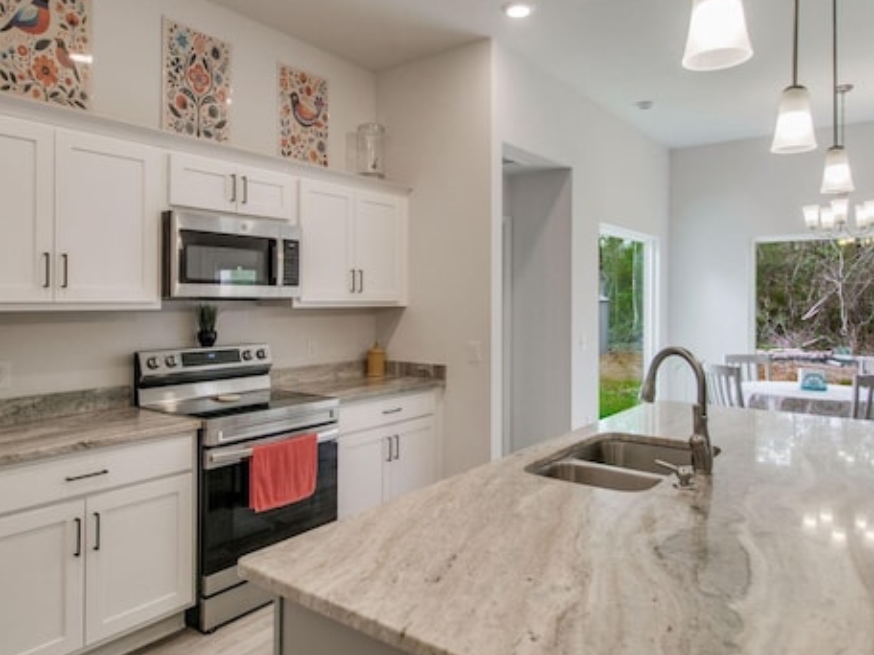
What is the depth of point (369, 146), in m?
4.105
